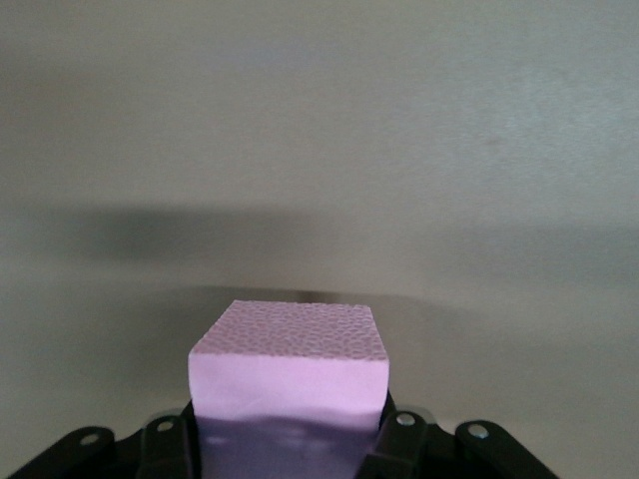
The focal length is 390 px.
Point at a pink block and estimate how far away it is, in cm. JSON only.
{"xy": [290, 376], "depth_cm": 11.5}
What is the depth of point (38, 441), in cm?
24.8
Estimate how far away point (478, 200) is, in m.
0.201
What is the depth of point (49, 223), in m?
0.224
